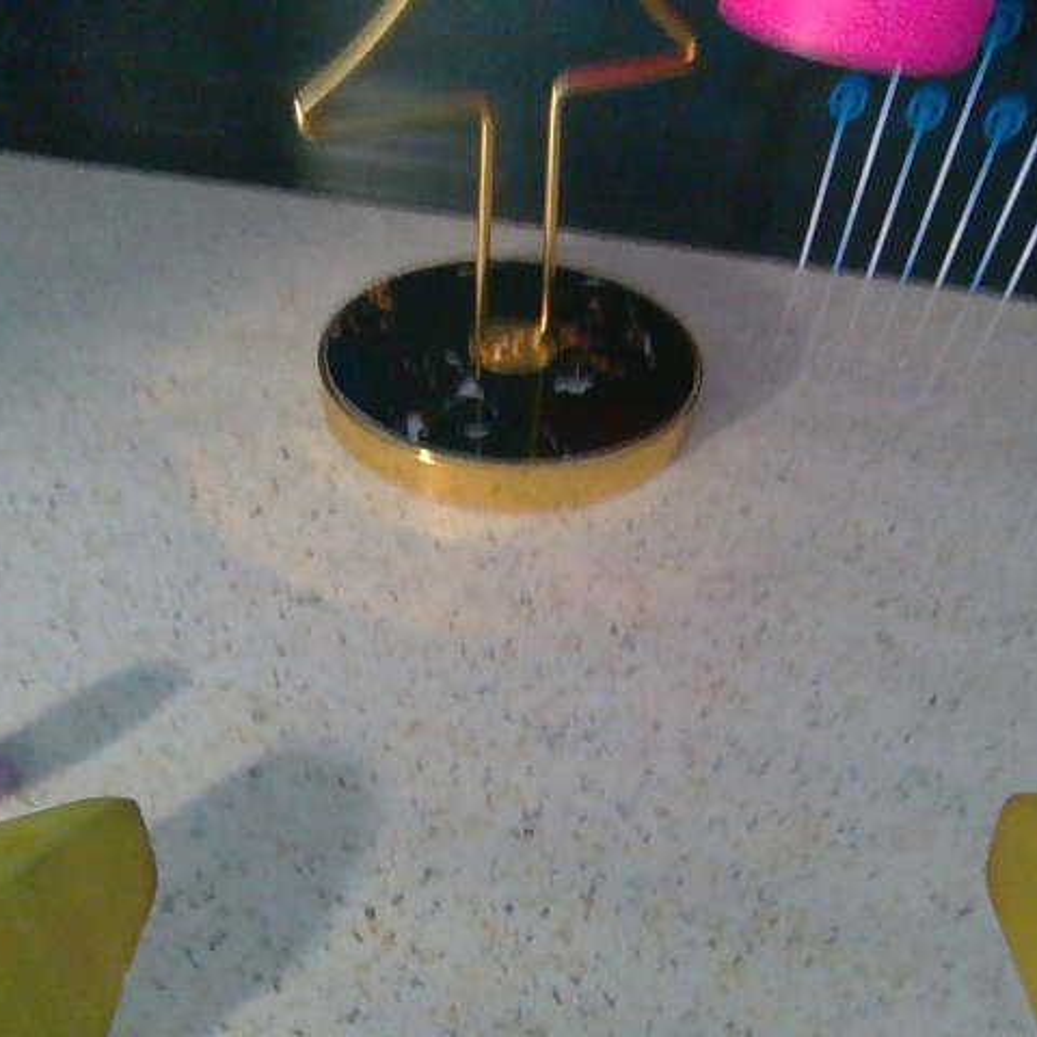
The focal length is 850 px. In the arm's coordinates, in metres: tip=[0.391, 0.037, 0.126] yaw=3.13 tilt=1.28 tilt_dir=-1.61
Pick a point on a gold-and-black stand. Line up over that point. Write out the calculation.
Gold-and-black stand: pixel (517, 383)
Going straight down, the gripper lands: below the image
Gap right in the image ≈ -0.009 m
Gap up in the image ≈ 0.233 m
Image right, in the arm's axes = (cos(yaw), sin(yaw)) = (cos(3.13), sin(3.13)) = (-1.000, 0.012)
Image up, in the arm's axes = (-sin(yaw), cos(yaw)) = (-0.012, -1.000)
Move = gap right * image right + gap up * image up = -0.009 * (-1.000, 0.012) + 0.233 * (-0.012, -1.000) = (0.006, -0.233) m
New position = tip + move = (0.391, 0.037) + (0.006, -0.233) = (0.397, -0.196) m
Length of the move = sqrt(0.006^2 + (-0.233)^2) = 0.233 m
Lined up before moving (within 0.02 m)? 0.233 >= 0.02, so no
